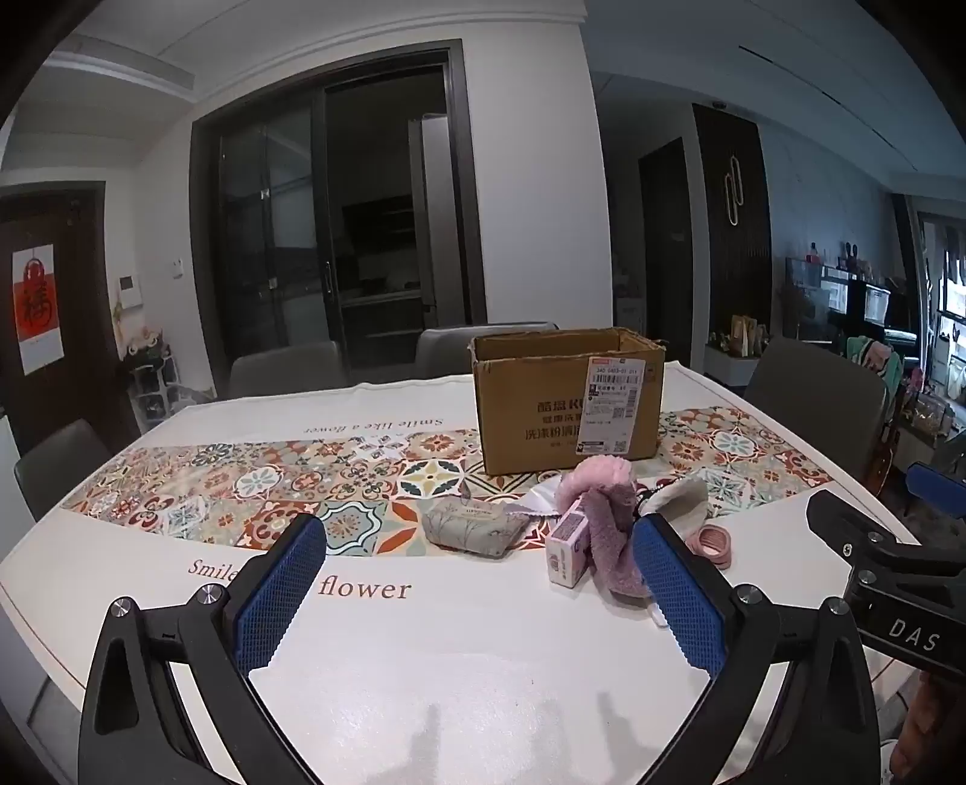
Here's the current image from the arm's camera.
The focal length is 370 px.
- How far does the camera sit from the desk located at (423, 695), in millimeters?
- 199 mm
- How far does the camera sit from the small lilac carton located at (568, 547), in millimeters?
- 267 mm
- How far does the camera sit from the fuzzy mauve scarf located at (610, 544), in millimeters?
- 271 mm
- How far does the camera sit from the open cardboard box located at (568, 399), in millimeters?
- 419 mm
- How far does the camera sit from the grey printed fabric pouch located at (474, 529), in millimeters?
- 326 mm
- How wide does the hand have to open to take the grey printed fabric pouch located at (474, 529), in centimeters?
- 9.3 cm
